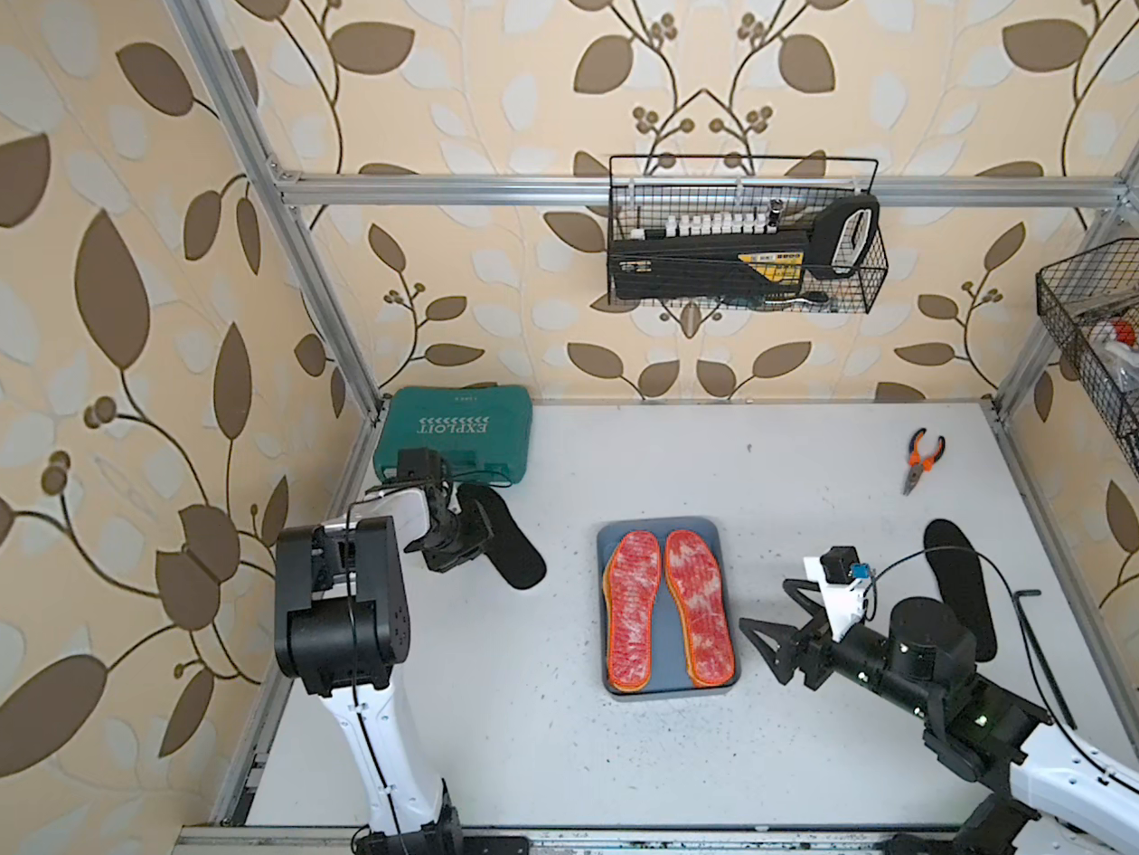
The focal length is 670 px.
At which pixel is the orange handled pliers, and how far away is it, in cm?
(917, 462), 112.8 cm
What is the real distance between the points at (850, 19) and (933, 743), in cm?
80.1
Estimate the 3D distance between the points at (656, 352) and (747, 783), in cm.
69.8
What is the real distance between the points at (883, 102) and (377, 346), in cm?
88.0
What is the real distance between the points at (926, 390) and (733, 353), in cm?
38.1
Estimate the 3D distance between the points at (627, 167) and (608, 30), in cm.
16.6
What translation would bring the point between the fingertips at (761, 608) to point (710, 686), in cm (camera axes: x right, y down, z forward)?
-4.8, 12.7, 11.7
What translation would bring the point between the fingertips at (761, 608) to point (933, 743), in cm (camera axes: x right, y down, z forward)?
13.0, 9.0, -15.6
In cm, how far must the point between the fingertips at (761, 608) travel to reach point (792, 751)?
22.3
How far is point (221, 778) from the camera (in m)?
0.863
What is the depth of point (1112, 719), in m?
0.871
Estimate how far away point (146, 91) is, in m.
0.725
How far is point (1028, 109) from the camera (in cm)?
86.1
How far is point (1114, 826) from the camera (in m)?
0.501
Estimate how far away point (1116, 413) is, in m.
0.736
